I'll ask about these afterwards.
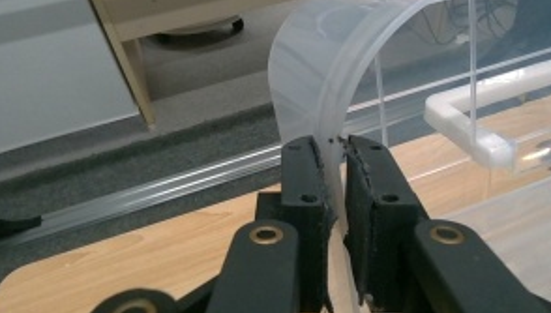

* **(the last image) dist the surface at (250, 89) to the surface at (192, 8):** 0.39 metres
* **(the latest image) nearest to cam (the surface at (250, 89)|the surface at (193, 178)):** the surface at (193, 178)
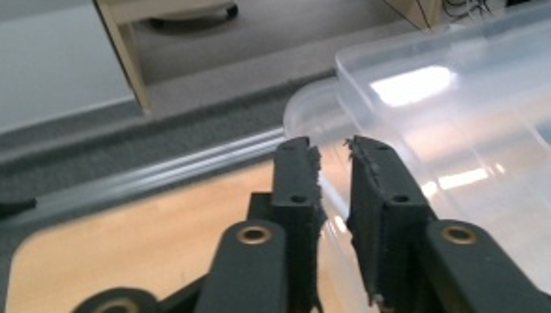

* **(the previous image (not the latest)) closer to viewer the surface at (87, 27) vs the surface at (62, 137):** the surface at (87, 27)
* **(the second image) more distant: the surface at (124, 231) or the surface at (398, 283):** the surface at (124, 231)
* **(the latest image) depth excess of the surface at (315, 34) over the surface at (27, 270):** 1.32 metres
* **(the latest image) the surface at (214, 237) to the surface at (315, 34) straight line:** 1.45 metres
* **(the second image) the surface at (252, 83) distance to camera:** 1.49 metres
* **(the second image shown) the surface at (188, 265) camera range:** 0.35 metres
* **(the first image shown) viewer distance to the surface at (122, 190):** 1.24 metres
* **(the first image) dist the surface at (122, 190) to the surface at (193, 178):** 0.22 metres
